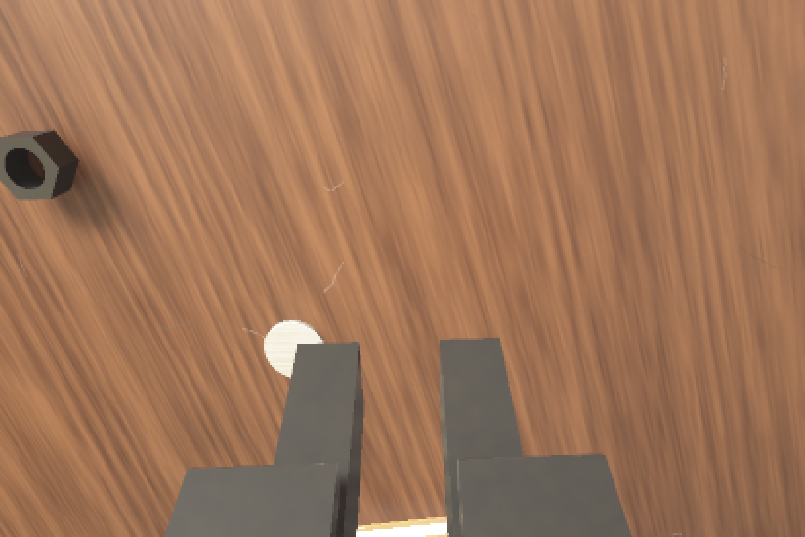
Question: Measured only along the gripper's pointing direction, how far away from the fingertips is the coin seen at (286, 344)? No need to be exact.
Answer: 70 millimeters forward.

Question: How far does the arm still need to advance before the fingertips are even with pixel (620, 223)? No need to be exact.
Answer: 65 millimeters ahead.

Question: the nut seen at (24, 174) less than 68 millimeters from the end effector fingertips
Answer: No.

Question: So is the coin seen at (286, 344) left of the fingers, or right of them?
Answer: Going by the photo, left.

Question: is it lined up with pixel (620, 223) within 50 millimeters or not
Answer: No.

